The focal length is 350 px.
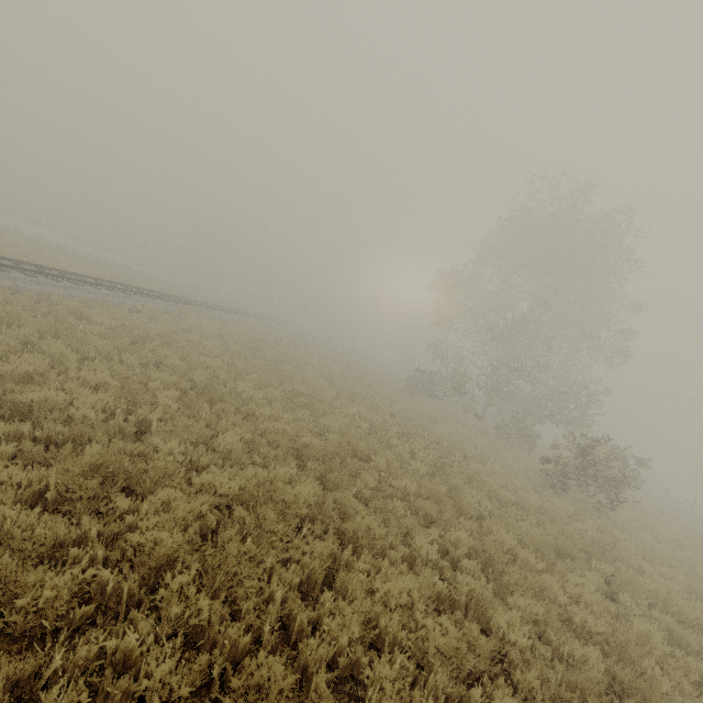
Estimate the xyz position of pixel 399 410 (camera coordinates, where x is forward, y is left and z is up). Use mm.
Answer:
(19359, -2632, -3237)

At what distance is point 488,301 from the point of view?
29.9 meters

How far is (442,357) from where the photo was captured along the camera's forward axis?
30859 mm

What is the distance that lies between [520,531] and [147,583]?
27.2ft

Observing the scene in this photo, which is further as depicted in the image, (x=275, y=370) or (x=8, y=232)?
(x=8, y=232)

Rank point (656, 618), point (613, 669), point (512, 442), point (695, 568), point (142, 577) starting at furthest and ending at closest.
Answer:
point (512, 442)
point (695, 568)
point (656, 618)
point (613, 669)
point (142, 577)

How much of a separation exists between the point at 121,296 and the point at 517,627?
2073 centimetres

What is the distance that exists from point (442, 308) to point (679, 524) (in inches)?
765

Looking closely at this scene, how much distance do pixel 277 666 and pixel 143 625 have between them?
1.29m

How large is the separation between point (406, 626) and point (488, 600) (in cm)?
148

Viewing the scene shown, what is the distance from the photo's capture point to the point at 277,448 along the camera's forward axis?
8.03m

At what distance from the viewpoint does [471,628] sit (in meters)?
4.87

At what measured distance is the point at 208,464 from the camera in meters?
6.66

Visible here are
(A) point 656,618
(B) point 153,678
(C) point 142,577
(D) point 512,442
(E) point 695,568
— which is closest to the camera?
(B) point 153,678

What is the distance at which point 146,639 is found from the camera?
10.5ft

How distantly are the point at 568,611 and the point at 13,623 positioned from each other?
25.8 ft

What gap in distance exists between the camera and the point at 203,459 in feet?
21.4

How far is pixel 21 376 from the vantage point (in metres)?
6.55

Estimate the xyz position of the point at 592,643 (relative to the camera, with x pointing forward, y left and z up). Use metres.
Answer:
(6.10, -4.18, -5.06)

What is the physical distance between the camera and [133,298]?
19203 mm

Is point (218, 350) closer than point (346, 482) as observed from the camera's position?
No

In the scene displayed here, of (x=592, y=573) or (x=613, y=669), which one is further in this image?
(x=592, y=573)

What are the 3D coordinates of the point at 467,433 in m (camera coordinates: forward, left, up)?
(20.17, -6.65, -4.70)
